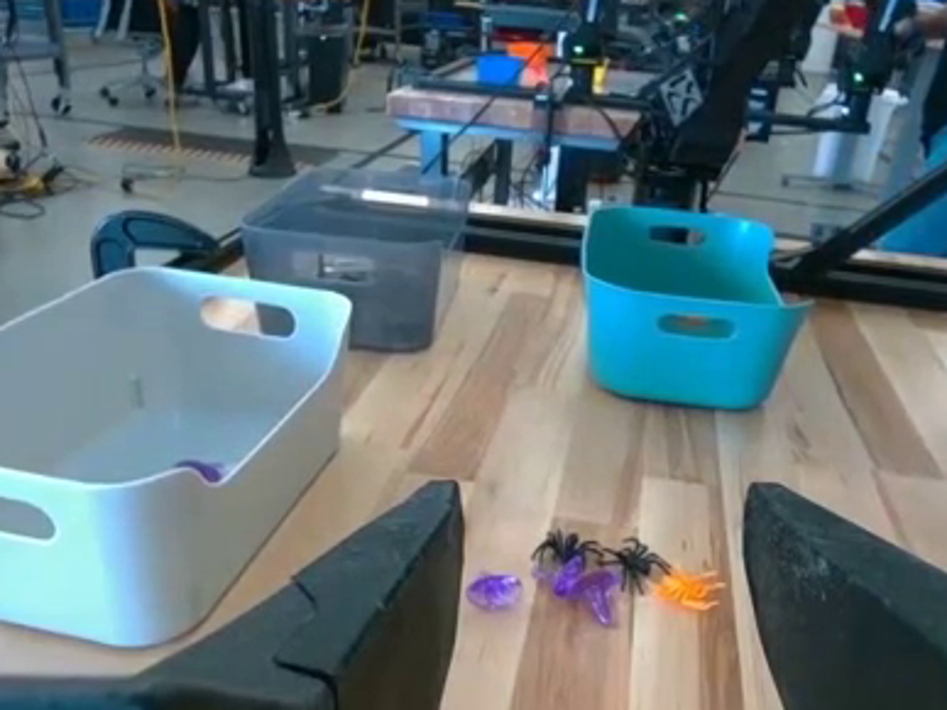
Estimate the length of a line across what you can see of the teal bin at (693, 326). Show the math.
Real size ≈ 12.7 cm
Opposite edges: (589, 296), (801, 321)
Apparent size = √((801 − 589)² + (321 − 296)²) = 213 px
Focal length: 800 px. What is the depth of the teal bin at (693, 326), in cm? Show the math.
Distance from the camera = focal length × real size / apparent size = 800 × 12.7 / 213 = 47.7 cm
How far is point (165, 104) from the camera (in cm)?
518.8
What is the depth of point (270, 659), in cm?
6.0
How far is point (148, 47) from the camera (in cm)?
512.0
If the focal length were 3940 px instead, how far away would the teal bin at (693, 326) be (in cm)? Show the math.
Distance from the camera = focal length × real size / apparent size = 3940 × 12.7 / 213 = 234.9 cm
